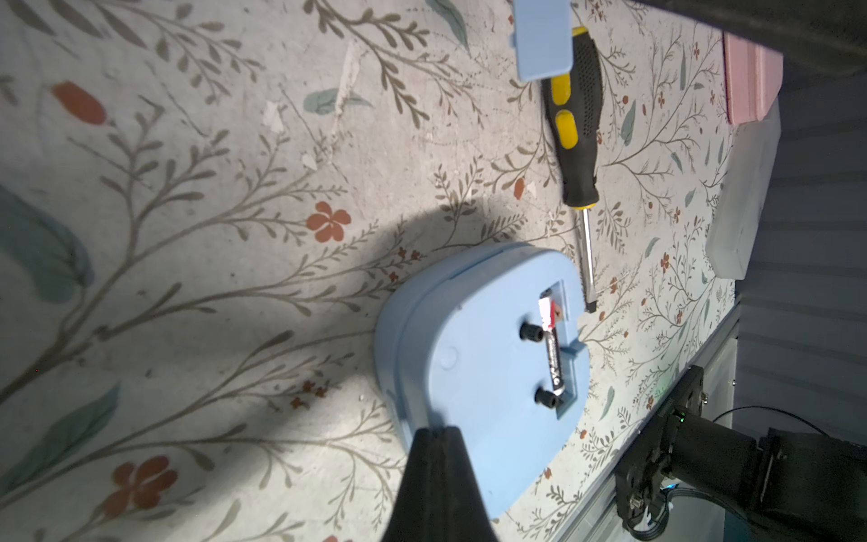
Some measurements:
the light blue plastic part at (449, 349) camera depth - 9.0 centimeters.
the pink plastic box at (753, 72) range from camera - 30.6 centimeters.
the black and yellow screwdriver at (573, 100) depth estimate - 14.9 centimeters.
